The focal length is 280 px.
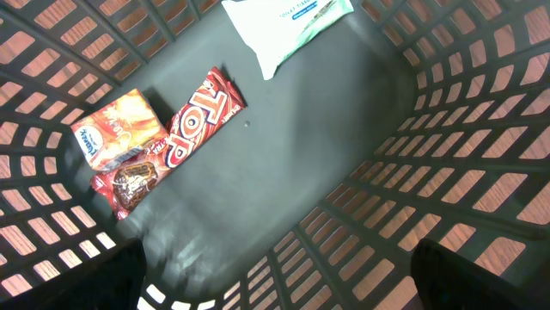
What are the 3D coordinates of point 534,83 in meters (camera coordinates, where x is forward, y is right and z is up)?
(0.172, 0.159, 0.045)

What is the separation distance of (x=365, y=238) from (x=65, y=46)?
0.740 feet

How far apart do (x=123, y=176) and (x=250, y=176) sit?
112mm

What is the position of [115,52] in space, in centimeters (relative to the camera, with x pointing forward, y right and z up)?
(21.2, -12.4, 7.9)

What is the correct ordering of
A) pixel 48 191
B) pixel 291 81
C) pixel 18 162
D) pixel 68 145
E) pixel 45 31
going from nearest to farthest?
pixel 45 31
pixel 18 162
pixel 48 191
pixel 68 145
pixel 291 81

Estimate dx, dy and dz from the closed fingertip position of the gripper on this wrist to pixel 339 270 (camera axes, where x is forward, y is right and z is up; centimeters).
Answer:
(6.6, 3.7, -3.3)

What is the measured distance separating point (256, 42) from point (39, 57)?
0.171 m

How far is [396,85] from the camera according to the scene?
0.984 ft

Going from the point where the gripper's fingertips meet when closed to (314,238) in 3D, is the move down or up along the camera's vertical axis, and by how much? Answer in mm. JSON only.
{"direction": "down", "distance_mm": 31}

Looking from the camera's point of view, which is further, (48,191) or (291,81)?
(291,81)

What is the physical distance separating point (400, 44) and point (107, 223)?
13.18 inches

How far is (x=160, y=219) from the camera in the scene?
0.262 meters

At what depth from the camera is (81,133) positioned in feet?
0.729

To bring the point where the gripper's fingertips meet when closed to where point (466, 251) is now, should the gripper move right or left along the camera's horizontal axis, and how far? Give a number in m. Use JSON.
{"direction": "right", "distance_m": 0.078}

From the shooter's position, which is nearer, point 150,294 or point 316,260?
point 316,260

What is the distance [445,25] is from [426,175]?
146mm

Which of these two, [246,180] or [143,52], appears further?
[246,180]

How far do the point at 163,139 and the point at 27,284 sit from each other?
132 millimetres

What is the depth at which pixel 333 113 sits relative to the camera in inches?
11.44

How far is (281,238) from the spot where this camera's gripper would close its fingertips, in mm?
180

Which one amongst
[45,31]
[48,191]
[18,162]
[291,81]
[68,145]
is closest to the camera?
[45,31]

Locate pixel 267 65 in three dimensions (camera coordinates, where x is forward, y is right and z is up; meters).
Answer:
(0.280, -0.010, 0.089)

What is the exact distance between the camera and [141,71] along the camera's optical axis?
251 millimetres

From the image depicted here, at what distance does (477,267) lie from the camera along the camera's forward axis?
71 millimetres

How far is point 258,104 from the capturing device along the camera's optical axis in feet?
0.920

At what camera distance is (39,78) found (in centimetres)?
17.9

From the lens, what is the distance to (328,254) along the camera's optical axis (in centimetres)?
18.6
